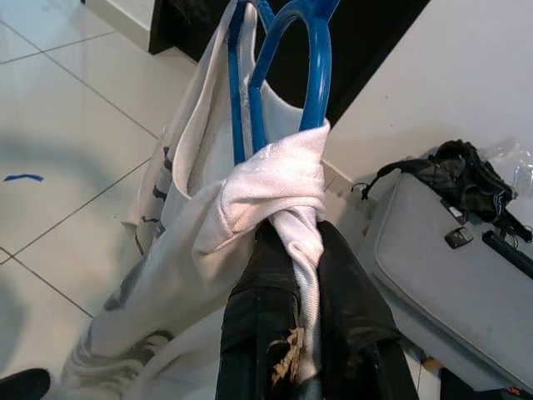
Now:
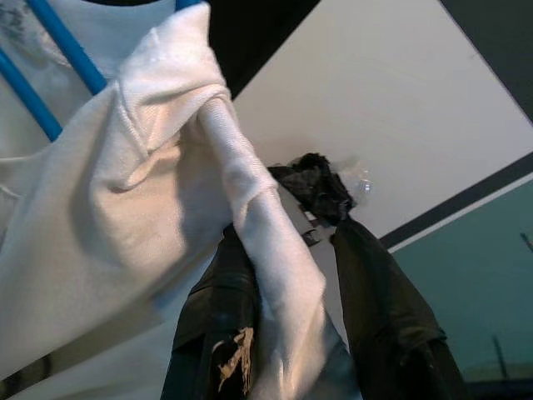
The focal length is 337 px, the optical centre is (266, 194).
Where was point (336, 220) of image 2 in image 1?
[489, 215]
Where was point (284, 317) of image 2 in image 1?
moved
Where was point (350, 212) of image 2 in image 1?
[507, 206]
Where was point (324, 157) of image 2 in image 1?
[469, 143]
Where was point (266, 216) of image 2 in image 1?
moved
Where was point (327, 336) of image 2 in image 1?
on the gripper
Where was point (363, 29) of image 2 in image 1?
out of view
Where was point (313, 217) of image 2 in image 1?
[459, 214]
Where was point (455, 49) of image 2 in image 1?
out of view
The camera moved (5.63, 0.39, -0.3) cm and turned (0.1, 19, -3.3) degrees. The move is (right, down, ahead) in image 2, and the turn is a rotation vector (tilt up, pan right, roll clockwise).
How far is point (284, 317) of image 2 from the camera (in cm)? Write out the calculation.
In image 1: it moved, so can't triangulate
Depth by eye ≈ 6.7 cm
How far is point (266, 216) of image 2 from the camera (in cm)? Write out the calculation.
In image 1: it moved, so can't triangulate
Depth by eye ≈ 7.7 cm
